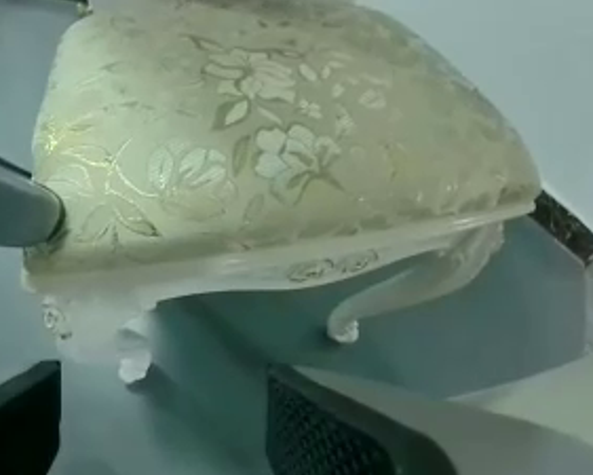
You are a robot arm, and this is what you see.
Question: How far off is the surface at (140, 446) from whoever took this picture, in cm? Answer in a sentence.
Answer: The camera sees the surface at (140, 446) at a depth of 42.8 cm.

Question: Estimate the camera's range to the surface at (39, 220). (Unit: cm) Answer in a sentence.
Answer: The surface at (39, 220) appears at a camera distance of 9.3 cm.

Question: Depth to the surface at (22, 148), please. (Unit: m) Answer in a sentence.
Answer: The surface at (22, 148) sits 0.606 m from the camera.

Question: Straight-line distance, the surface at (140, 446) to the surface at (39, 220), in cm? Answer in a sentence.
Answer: The estimated distance from the surface at (39, 220) to the surface at (140, 446) is 50.1 cm.

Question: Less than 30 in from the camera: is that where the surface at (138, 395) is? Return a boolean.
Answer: true

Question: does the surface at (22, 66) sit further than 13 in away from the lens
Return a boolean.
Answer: true

